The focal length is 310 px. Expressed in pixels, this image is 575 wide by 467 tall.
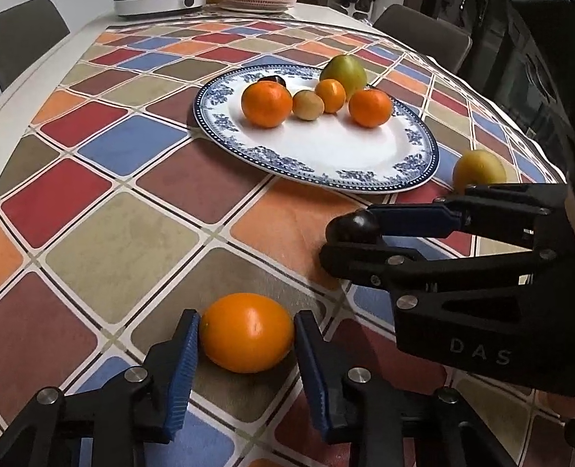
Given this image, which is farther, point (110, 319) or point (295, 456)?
point (110, 319)

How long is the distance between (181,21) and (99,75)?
350mm

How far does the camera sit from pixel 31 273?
12.2 cm

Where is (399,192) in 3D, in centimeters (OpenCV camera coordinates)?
(8.4, -3.0, 21.5)

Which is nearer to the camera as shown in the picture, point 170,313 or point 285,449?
point 285,449

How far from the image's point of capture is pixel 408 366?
131 mm

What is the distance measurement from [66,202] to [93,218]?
0.098 ft

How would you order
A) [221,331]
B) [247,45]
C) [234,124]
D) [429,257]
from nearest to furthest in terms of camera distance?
1. [221,331]
2. [429,257]
3. [234,124]
4. [247,45]

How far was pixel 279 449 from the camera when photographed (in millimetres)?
98

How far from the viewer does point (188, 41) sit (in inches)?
15.76

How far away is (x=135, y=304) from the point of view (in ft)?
0.418

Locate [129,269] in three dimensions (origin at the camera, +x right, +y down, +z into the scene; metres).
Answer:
(-0.079, 0.018, 0.138)

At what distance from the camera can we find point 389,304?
0.152 metres

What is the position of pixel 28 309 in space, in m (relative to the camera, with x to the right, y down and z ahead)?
(-0.130, 0.039, 0.109)

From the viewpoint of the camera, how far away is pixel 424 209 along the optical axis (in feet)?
0.496

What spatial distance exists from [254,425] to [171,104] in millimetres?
263

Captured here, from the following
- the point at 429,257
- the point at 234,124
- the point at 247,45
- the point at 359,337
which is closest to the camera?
the point at 359,337

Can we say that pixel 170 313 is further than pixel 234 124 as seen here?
No

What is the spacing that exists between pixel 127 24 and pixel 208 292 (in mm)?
694

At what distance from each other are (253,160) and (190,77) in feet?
0.628

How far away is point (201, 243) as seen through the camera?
15.7 cm

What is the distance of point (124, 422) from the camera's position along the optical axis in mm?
52

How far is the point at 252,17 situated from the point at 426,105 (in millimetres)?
488
